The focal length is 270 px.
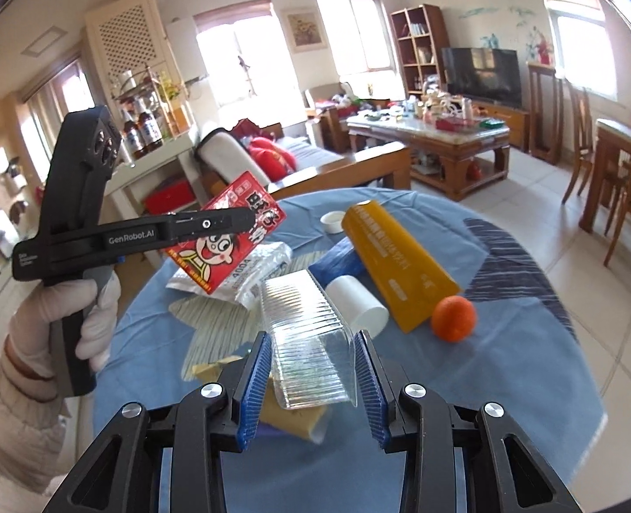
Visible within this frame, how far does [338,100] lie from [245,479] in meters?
3.557

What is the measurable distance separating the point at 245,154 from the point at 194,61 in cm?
264.4

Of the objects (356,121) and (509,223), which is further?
(356,121)

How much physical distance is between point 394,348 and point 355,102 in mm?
3363

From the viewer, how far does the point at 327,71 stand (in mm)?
3104

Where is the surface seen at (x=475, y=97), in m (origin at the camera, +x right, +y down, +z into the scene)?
(2.083, -2.108, 2.643)

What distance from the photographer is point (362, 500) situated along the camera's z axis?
0.409 feet

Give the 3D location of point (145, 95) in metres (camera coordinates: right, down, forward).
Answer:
(-0.861, -0.855, 1.018)

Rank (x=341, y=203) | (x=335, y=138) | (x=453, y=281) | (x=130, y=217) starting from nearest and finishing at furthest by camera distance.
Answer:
1. (x=453, y=281)
2. (x=341, y=203)
3. (x=130, y=217)
4. (x=335, y=138)

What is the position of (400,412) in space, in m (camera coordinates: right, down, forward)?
(0.025, 0.045, 0.067)

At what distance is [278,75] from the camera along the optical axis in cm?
292.7

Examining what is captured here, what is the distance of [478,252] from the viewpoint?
27.9cm

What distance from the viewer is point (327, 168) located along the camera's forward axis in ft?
3.459

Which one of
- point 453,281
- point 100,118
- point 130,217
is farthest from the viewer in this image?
point 130,217

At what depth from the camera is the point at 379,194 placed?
44.0cm

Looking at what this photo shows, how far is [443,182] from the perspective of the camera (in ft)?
5.730

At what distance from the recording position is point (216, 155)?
36.17 inches

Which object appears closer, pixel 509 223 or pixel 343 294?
pixel 343 294

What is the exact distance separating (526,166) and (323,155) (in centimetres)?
202.9

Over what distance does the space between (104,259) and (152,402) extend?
196 mm

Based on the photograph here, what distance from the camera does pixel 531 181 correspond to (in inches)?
68.70

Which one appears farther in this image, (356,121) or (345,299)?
(356,121)

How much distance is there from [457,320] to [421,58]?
4.387 meters
